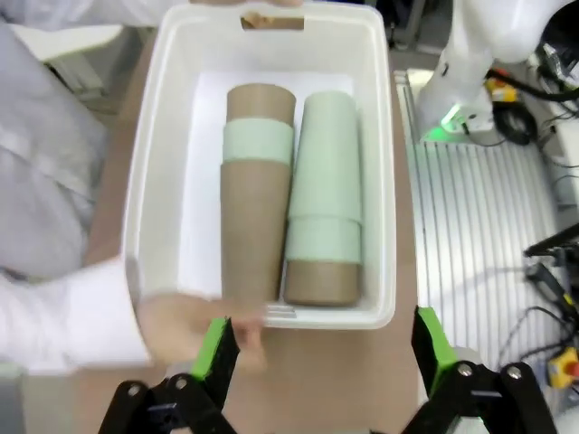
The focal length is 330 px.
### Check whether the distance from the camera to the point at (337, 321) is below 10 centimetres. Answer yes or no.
no

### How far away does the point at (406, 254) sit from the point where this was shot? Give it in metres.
About 0.529 metres.

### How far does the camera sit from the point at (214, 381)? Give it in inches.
Roughly 4.1 inches from the viewpoint.

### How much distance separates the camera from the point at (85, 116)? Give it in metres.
0.594 metres or so.

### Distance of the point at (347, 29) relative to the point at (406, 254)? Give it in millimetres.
About 365 millimetres.

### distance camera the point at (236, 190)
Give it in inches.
It's 12.8 inches away.

